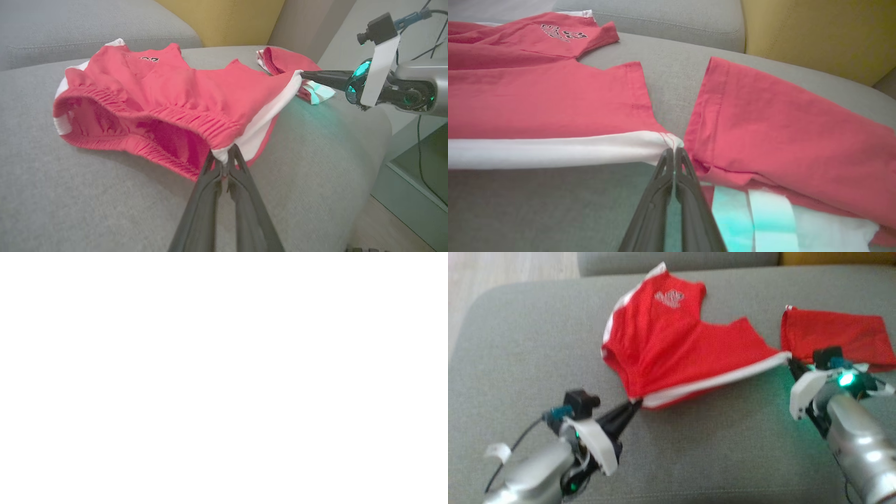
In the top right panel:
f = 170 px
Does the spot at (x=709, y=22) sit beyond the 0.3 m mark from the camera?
yes
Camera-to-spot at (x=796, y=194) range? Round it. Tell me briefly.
Roughly 0.13 m.
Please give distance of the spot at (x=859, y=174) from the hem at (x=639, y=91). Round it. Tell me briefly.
My estimate is 0.21 m.
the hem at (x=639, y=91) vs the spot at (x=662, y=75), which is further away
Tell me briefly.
Farther: the spot at (x=662, y=75)
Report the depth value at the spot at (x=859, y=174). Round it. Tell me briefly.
0.13 m or so.
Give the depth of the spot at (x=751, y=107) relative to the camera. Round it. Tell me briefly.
The depth is 0.15 m.
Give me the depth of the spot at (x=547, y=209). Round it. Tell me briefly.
About 0.13 m.
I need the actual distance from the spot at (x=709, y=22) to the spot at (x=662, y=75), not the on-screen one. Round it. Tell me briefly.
They're about 0.32 m apart.
